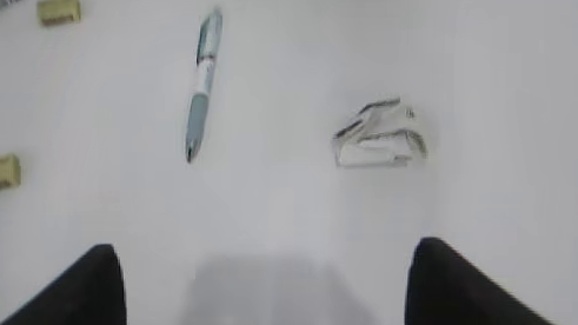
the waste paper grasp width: 0.057 meters
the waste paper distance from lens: 0.384 meters
